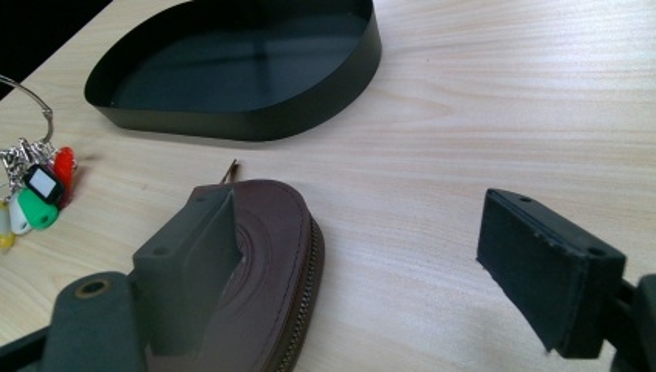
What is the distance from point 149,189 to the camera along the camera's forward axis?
24.8 cm

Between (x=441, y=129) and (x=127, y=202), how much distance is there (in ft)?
0.74

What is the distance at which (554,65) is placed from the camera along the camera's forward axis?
19.1cm

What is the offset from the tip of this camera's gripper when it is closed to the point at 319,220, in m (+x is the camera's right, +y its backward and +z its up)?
(-0.013, -0.072, -0.010)

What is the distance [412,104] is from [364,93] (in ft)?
0.12

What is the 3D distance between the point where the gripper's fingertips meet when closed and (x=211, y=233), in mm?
48

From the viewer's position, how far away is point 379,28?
26.6cm

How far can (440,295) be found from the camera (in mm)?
143

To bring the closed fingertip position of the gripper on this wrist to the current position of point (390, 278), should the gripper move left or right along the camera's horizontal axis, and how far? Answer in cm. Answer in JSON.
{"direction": "right", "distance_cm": 2.0}

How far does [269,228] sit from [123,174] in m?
0.18

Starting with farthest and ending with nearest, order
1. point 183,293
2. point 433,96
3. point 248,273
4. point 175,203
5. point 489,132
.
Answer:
1. point 175,203
2. point 433,96
3. point 489,132
4. point 248,273
5. point 183,293

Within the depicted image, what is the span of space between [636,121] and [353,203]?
14.0 centimetres

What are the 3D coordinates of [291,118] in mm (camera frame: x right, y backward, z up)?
(-23, -217, 44)

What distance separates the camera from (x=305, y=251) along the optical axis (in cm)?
15.0

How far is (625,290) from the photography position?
6.4 cm

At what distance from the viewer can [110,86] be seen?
35.2 centimetres

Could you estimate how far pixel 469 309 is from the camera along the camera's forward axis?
0.14 metres

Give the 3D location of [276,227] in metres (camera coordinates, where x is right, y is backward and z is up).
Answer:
(-0.024, -0.159, -0.019)

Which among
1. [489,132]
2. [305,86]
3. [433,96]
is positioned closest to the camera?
[489,132]

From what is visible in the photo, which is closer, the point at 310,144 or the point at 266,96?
the point at 310,144

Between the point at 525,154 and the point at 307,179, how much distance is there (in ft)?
0.39

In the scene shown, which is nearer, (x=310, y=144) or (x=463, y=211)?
(x=463, y=211)

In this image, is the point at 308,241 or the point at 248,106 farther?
the point at 248,106

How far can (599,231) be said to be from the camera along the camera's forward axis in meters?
0.14

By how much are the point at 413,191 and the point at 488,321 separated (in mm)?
69

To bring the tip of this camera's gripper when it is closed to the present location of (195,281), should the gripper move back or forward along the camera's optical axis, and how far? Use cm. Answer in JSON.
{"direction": "back", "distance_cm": 3.9}

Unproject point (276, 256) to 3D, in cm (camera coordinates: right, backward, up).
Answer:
(-2.3, -15.0, -3.1)
